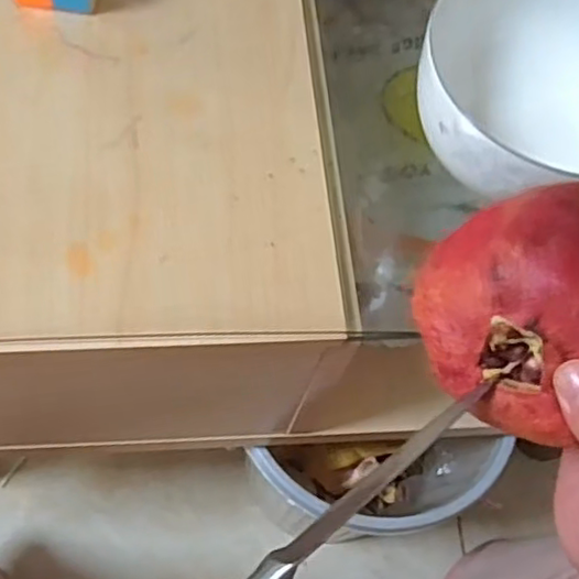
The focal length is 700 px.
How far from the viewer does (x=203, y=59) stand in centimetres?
44.4

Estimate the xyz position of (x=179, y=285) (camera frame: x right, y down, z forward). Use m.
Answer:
(-0.058, -0.002, 0.365)

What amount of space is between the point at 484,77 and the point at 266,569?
0.301 metres

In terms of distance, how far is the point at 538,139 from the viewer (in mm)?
428

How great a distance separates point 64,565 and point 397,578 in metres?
0.380

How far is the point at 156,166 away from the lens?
40.1 centimetres

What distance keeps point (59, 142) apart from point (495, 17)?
0.245 meters

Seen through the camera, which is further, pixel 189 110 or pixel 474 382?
pixel 189 110

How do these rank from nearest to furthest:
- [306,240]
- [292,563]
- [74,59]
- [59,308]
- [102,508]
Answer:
1. [292,563]
2. [59,308]
3. [306,240]
4. [74,59]
5. [102,508]

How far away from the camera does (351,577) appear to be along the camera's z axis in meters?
0.777

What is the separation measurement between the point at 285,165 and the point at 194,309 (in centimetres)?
10.7

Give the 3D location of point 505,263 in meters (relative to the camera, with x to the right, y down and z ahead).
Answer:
(0.070, -0.007, 0.243)

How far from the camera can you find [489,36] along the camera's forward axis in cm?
40.5

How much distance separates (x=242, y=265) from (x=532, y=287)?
0.174 metres

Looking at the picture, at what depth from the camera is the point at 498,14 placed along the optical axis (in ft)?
1.325

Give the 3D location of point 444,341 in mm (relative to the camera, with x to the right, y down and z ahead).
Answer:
(55, 20, 261)

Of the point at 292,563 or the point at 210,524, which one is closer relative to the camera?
the point at 292,563

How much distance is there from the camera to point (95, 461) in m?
0.794

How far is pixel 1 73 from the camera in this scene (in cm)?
42.2

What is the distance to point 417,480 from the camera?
686 millimetres

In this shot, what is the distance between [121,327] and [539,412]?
203 mm

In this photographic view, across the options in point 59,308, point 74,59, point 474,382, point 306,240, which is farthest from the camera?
point 74,59

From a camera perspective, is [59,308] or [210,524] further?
[210,524]
